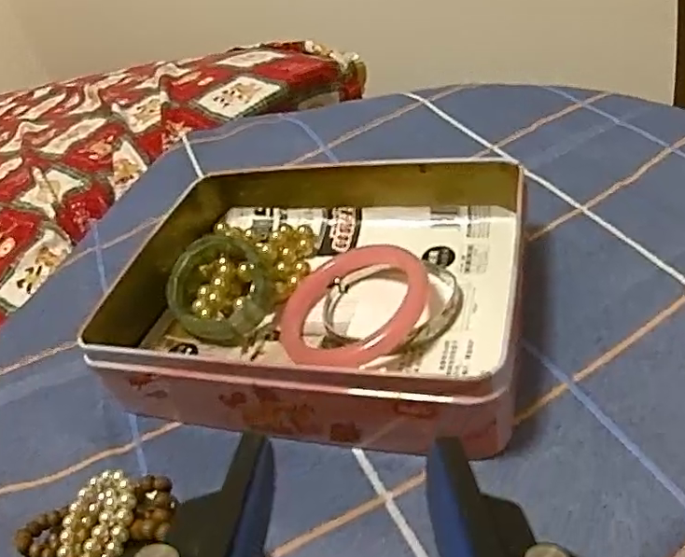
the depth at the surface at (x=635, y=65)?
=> ~1.243 metres
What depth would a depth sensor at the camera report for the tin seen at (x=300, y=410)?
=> ~0.224 metres
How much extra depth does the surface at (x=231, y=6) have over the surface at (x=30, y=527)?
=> ~1.400 metres
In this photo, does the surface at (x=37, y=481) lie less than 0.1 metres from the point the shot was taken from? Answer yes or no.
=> no
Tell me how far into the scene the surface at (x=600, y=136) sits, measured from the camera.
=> ~0.362 metres
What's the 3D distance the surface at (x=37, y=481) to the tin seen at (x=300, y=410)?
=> ~0.145 metres
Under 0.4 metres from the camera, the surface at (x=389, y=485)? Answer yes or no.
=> yes
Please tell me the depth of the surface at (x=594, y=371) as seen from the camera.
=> ~0.231 metres
